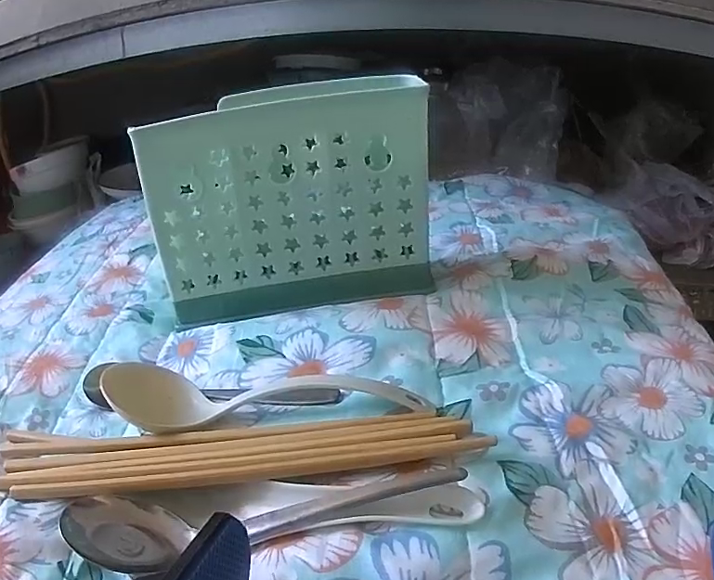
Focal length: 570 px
Is point 527,364 further away from the camera than point 71,98? Yes or no?
Answer: No
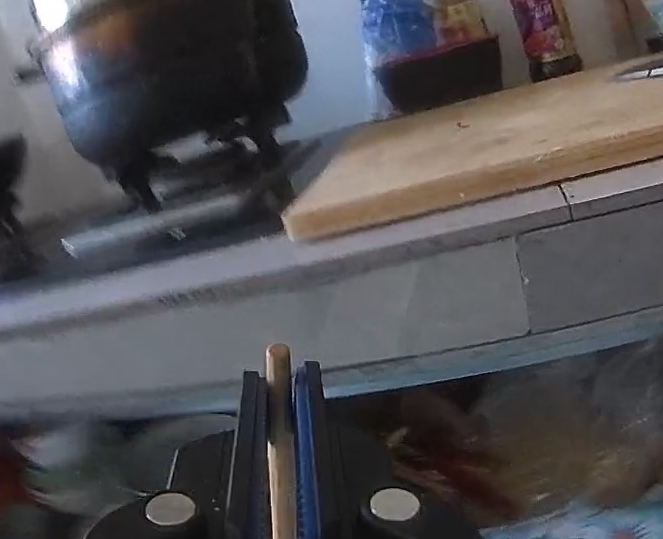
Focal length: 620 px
Is point 625,258 further away from the camera than point 316,206? Yes or no?
Answer: No
